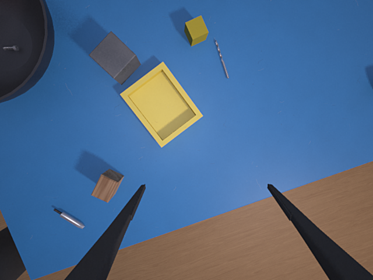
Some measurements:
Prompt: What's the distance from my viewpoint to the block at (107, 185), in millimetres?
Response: Roughly 280mm from the viewpoint.

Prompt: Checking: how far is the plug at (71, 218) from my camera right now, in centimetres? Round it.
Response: 31cm.

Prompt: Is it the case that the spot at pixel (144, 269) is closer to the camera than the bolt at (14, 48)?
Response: Nope.

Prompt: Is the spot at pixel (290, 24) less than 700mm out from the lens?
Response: Yep.

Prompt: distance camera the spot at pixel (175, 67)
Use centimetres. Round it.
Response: 31cm or so.

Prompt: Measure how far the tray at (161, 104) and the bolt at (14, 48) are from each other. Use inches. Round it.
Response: About 9in apart.

